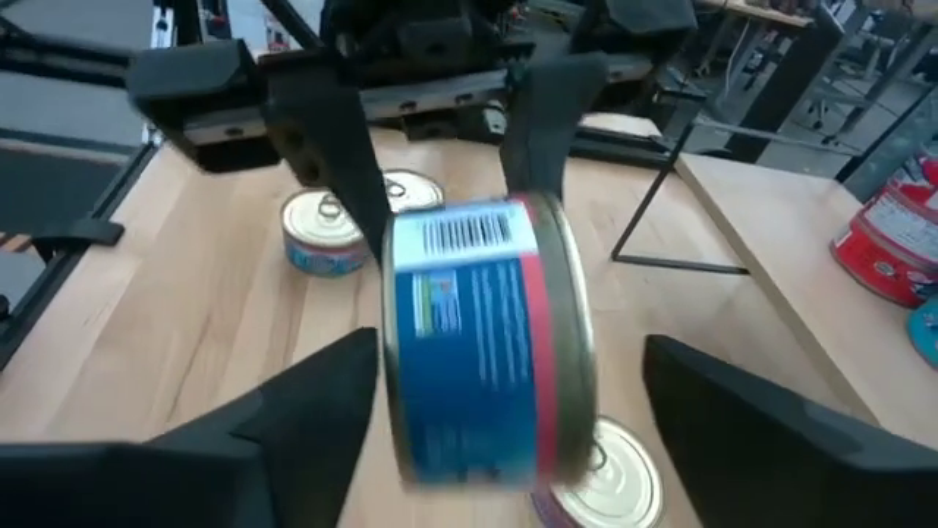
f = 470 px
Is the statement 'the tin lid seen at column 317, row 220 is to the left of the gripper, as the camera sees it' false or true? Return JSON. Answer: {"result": "true"}
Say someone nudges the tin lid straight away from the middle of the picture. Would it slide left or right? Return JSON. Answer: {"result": "left"}
